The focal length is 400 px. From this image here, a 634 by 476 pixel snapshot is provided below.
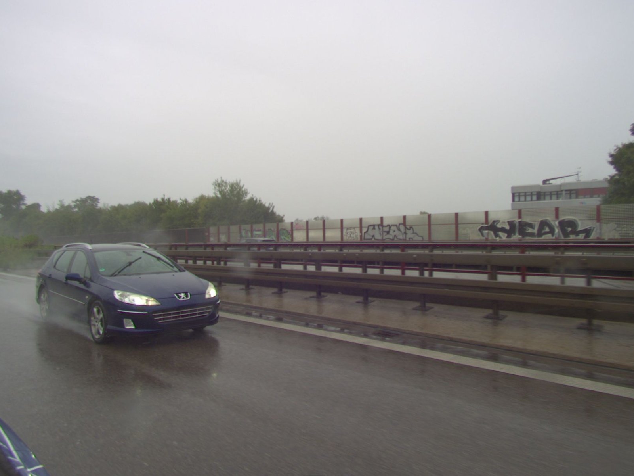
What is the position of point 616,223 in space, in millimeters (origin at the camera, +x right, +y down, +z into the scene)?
(16177, -744, 21413)

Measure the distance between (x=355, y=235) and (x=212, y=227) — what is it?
71.9ft

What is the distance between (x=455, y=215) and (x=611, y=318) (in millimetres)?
21662

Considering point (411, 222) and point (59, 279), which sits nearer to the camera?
point (59, 279)

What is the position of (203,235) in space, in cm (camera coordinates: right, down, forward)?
(-1428, -37, 4950)

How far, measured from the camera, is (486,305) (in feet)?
24.0

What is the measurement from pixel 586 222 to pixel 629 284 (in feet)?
66.5

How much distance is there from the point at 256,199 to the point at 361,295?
41.9 m

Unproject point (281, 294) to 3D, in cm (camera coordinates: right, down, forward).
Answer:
(-89, 136, 993)

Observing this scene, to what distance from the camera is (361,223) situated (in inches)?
1270

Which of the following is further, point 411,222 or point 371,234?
point 371,234

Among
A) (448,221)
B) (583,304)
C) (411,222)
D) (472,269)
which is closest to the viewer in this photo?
(583,304)

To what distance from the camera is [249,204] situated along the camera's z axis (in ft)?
164

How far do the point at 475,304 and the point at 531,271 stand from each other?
1205mm

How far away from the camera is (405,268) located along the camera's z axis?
8.51 metres

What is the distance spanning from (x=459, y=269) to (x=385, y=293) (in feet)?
5.54

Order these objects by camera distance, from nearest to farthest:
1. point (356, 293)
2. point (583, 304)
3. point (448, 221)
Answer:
point (583, 304)
point (356, 293)
point (448, 221)

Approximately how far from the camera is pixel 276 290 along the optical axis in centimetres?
1031

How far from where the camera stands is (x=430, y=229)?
28.4 meters

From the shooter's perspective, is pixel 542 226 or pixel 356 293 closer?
pixel 356 293

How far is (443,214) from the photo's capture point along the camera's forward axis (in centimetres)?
2779

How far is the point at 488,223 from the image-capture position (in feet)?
84.5

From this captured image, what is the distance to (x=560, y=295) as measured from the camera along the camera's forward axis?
18.9ft
